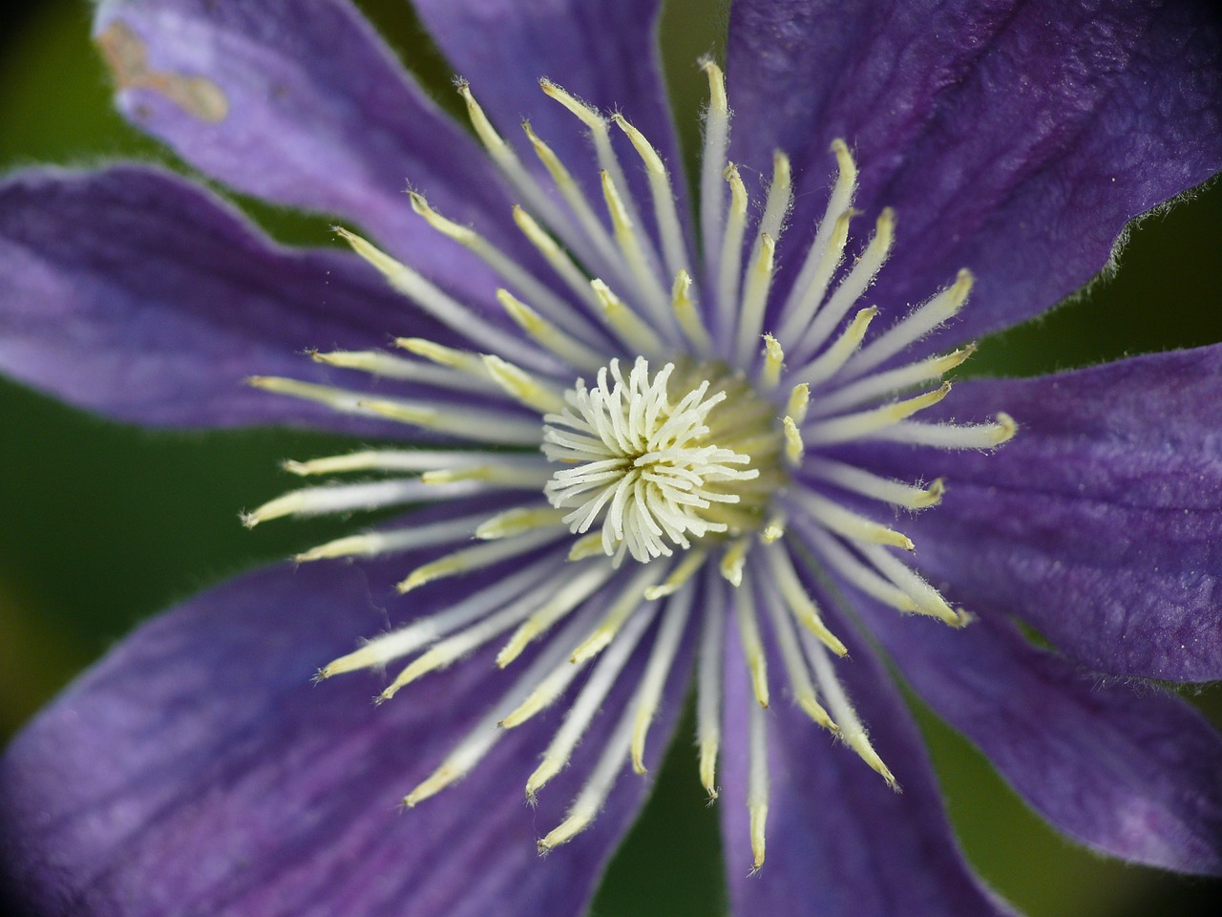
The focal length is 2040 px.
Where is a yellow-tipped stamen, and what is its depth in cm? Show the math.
Pixel: (445, 620)
Edges: (318, 676), (558, 566)
Span in the image = sqrt((558 - 318)^2 + (676 - 566)^2) = 264 px
Actual span: about 1.1 cm
Depth = focal length * actual span / span in the image = 2040 * 1.1 / 264 = 8.5 cm
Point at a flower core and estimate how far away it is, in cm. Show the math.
Pixel: (648, 459)
Edges: (544, 845), (776, 154)
Span in the image = sqrt((776 - 544)^2 + (845 - 154)^2) = 729 px
Actual span: about 3.2 cm
Depth = focal length * actual span / span in the image = 2040 * 3.2 / 729 = 9.0 cm
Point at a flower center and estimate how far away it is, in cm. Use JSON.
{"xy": [663, 458], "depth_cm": 8.2}
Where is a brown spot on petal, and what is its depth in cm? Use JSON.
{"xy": [159, 81], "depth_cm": 8.8}
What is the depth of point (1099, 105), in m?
0.080
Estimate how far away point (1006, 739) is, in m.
0.083
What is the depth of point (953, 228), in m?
0.084
